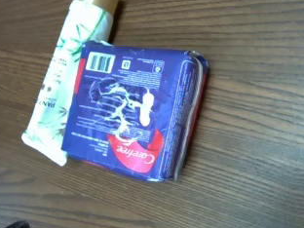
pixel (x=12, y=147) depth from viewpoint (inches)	17.9
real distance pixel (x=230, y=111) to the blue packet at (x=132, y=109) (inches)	3.8
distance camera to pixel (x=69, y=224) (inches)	15.4
